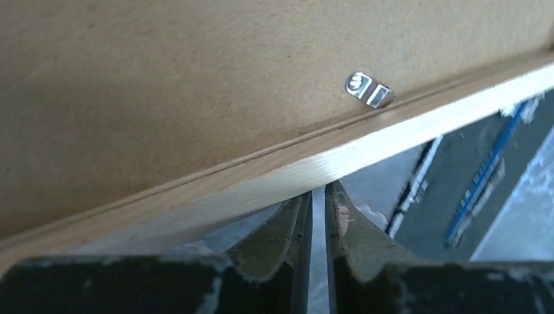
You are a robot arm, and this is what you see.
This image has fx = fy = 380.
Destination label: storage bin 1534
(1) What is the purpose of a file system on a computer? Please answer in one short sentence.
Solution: A file system organises how data is stored and retrieved on a storage device.
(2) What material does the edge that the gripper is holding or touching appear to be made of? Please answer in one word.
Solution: Wood
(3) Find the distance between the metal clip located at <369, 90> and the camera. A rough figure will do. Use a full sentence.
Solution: Looking through the camera, the metal clip located at <369, 90> is about 131 mm away.
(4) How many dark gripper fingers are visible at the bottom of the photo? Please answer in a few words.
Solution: Two gripper fingers
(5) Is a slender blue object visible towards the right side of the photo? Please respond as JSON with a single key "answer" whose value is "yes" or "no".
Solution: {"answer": "yes"}
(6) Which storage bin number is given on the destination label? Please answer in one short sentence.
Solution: The destination label gives storage bin number 1534.
